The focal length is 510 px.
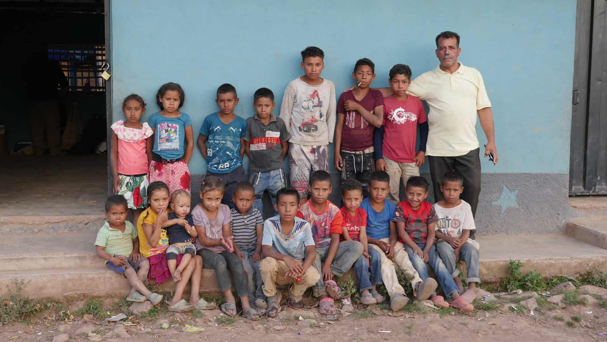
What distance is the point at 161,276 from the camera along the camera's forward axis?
353 centimetres

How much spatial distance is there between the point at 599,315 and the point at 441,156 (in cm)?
160

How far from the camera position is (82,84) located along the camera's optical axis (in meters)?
9.86

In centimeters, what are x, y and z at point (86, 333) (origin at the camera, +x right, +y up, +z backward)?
(-131, -98, -306)

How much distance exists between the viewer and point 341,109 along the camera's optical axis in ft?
13.9

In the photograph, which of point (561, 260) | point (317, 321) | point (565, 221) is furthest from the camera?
point (565, 221)

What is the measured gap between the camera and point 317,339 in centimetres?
310

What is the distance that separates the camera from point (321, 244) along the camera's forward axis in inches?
148

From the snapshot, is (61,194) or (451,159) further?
(61,194)

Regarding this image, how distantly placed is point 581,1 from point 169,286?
4.44 meters

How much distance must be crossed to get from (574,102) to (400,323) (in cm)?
294

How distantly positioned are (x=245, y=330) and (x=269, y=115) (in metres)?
1.74

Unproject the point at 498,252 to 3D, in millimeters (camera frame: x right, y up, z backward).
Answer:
(1617, -678, -4207)

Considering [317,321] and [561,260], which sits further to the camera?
[561,260]

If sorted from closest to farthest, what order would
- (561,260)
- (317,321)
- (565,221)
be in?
(317,321) → (561,260) → (565,221)

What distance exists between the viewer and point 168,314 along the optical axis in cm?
336

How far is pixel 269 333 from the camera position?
3168 mm

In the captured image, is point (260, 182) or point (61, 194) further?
point (61, 194)

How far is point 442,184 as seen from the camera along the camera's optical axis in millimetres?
3992

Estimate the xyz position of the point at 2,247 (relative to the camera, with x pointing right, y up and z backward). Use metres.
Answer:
(-2.23, -0.57, -3.77)

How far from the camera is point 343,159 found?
4305mm

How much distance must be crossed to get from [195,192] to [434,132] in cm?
208

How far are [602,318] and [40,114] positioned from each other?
29.0ft
